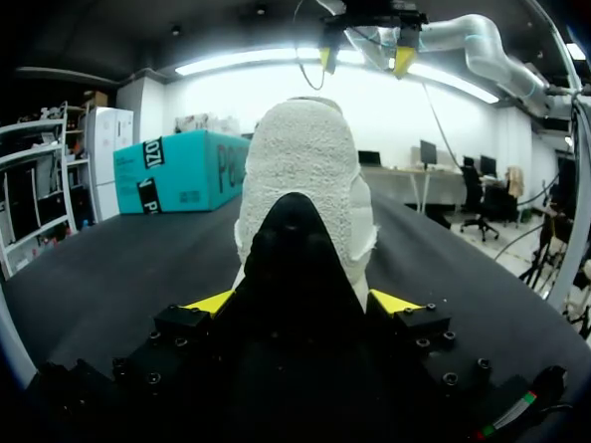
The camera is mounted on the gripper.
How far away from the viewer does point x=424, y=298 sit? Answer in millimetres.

about 122 mm

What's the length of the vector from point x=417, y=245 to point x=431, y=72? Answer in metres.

about 3.775 m

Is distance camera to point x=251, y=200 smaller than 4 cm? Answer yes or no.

no

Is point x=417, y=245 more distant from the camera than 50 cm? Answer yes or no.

no

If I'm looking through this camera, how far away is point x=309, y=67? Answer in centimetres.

about 267.7 cm

